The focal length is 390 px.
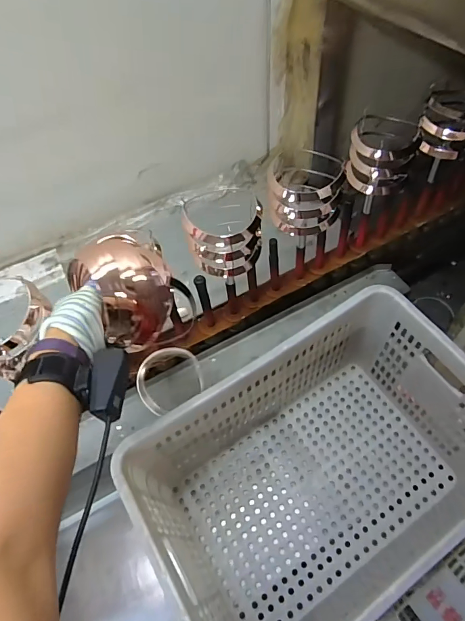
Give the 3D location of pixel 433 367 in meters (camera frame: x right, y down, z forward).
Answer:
(0.345, 0.099, 0.649)

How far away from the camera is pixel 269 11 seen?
0.762 meters

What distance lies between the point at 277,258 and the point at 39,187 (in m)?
0.550

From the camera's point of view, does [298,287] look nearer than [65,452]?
No

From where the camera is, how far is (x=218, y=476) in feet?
2.547

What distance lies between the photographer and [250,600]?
2.165 ft

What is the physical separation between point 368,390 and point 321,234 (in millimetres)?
357

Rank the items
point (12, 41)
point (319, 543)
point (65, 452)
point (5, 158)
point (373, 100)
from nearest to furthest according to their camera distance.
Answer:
point (65, 452), point (319, 543), point (12, 41), point (5, 158), point (373, 100)

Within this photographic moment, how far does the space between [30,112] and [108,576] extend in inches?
35.35

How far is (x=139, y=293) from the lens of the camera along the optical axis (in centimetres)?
44.6

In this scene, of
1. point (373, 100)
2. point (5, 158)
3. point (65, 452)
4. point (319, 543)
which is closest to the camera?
point (65, 452)

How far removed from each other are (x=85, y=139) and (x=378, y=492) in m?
0.931

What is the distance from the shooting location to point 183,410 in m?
0.596

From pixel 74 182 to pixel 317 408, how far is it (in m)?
0.723

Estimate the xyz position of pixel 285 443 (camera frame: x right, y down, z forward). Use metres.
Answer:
(0.111, 0.275, 0.799)

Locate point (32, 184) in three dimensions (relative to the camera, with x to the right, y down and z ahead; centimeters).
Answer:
(-42.2, -26.5, 88.6)

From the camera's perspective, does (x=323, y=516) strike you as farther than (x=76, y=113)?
No

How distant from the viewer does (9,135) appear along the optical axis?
843 millimetres

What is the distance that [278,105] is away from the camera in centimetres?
92.7

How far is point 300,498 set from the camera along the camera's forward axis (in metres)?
0.746

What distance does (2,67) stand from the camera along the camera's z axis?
791 mm

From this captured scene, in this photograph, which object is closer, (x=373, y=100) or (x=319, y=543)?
(x=319, y=543)

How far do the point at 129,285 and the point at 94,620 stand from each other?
622 mm
